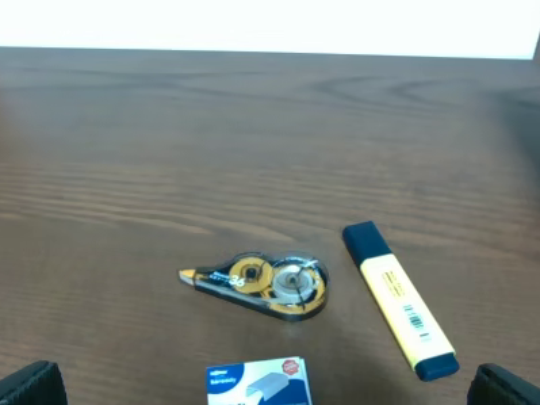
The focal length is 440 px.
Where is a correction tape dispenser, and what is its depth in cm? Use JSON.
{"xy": [265, 281], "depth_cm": 28.1}
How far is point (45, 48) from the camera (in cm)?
61.9
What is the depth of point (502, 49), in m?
0.539
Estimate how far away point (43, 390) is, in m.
0.088
